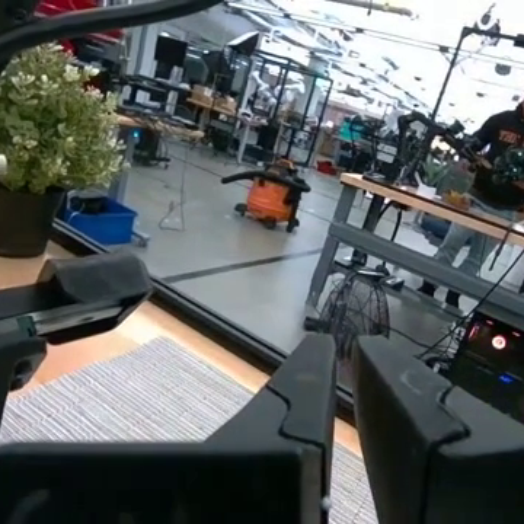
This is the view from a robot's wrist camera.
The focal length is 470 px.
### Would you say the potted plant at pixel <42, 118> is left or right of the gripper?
left

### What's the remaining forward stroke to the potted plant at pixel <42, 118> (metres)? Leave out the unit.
0.352

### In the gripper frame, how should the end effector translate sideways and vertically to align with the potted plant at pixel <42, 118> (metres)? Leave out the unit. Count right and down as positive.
-0.243, -0.031

